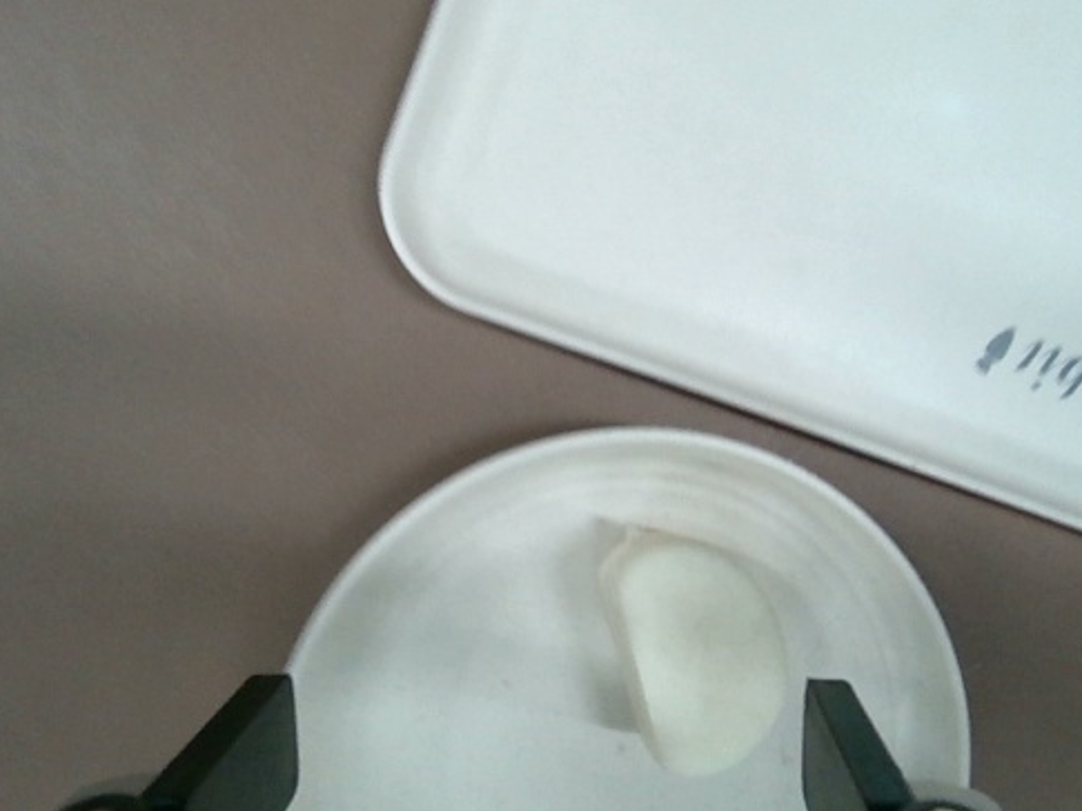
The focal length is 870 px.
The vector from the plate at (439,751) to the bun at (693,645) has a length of 85 millimeters.
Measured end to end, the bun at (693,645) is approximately 62 millimeters.
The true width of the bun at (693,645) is 42 millimeters.
